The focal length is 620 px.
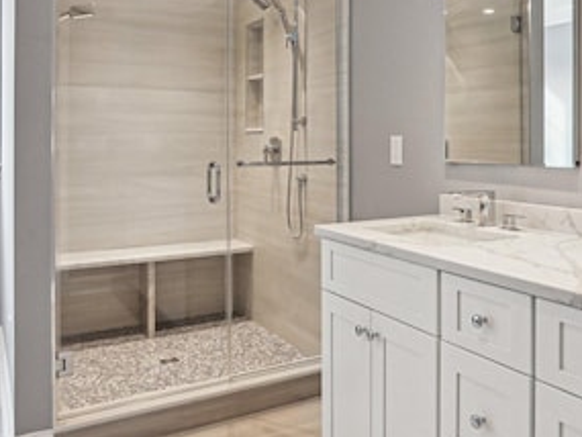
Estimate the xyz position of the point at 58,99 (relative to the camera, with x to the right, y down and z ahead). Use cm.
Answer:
(-95, -51, 267)

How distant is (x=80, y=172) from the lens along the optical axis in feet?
9.82

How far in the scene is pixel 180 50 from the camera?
337 cm

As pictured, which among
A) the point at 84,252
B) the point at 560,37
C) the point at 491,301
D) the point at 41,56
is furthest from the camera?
the point at 84,252

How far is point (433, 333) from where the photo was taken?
164cm

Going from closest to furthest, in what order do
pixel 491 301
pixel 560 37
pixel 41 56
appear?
pixel 491 301 → pixel 560 37 → pixel 41 56

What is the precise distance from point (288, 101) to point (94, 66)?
988 millimetres

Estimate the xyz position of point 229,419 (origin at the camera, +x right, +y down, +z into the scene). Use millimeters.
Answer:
(-251, 871, 2934)

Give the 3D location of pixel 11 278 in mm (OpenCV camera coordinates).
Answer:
(-1075, 217, 2628)

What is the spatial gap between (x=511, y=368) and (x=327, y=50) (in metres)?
2.22

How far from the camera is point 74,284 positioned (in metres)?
3.01

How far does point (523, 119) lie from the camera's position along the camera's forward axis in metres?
2.09

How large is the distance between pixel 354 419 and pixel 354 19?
76.0 inches

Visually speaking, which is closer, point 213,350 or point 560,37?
point 560,37

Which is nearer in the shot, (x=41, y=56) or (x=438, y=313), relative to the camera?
(x=438, y=313)

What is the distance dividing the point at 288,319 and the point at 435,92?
1561 mm

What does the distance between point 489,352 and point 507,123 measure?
1016 millimetres

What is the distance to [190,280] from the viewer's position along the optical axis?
3.56 metres

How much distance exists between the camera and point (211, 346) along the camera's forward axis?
3.39m

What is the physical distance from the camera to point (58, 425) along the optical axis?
265 cm

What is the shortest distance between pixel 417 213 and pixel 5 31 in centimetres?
210

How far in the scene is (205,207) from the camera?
3.39 meters
